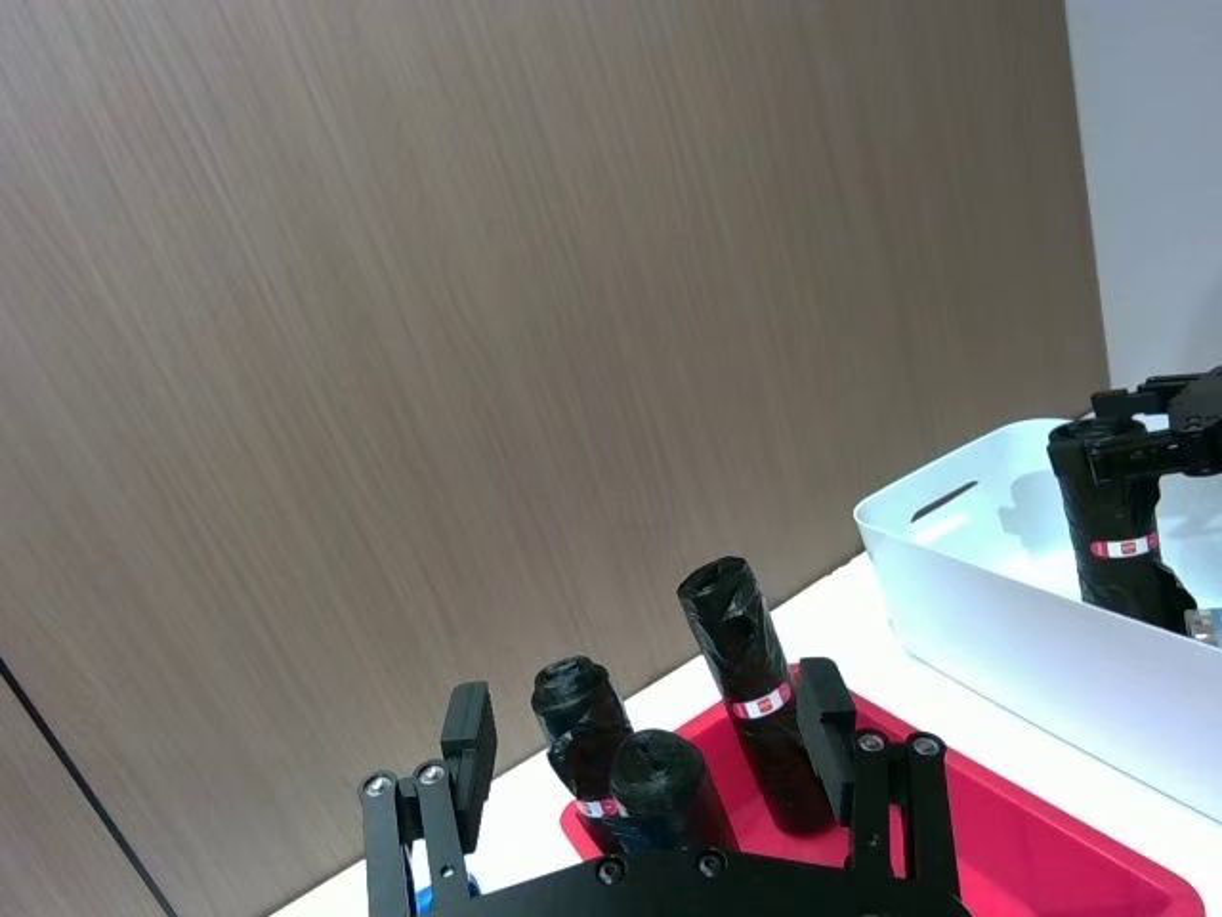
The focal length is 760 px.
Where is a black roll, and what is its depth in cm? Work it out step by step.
Location: (718, 597)
Edges: (707, 564), (814, 830)
Size in the image = √((814 − 707)² + (830 − 564)²) = 287 px
Actual size ≈ 16.3 cm
Distance from the camera = focal length × actual size / size in the image = 760 × 16.3 / 287 = 43.2 cm
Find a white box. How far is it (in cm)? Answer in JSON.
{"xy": [978, 577], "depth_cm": 43.7}
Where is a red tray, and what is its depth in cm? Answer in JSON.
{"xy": [1033, 860], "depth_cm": 34.1}
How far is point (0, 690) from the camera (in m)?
0.433
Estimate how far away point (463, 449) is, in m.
0.536
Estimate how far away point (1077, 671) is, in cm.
40.7
